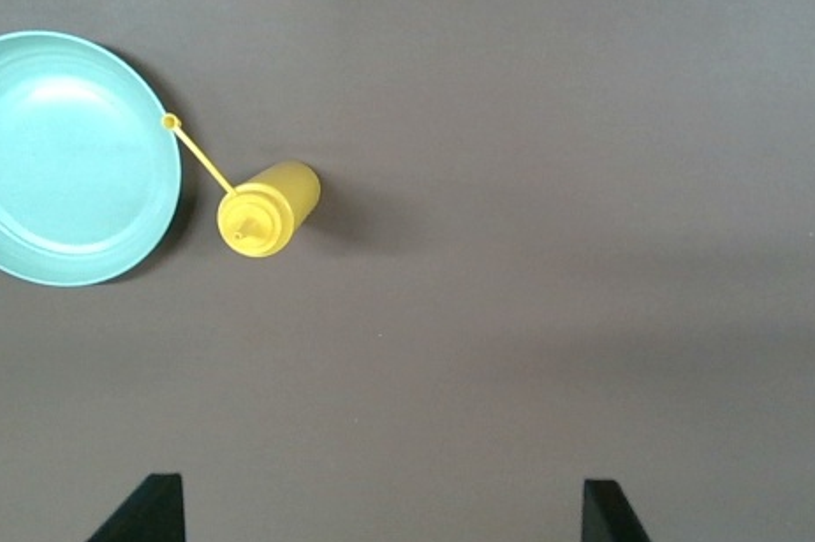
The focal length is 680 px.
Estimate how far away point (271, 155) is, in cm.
55.5
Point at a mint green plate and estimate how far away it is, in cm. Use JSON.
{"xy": [48, 153], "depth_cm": 54.6}
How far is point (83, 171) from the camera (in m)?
0.55
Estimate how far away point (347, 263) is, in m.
0.58
